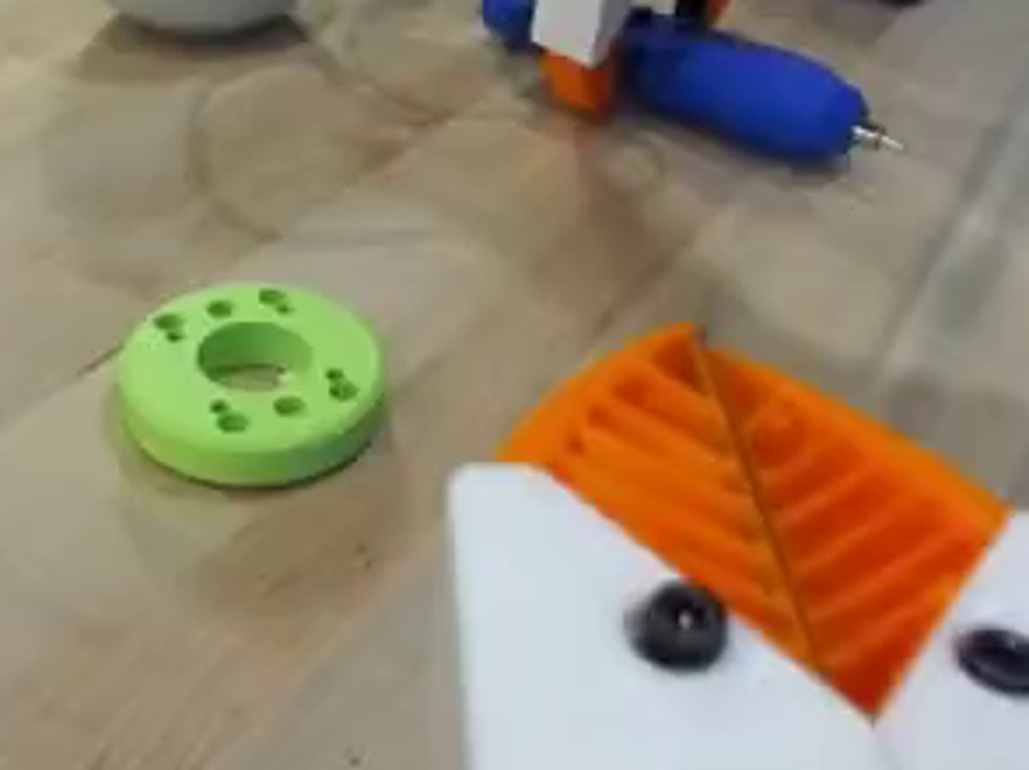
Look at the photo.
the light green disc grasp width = 3.3 in
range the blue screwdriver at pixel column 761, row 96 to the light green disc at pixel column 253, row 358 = 11.0 in
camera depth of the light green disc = 17.4 in
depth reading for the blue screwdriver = 22.7 in
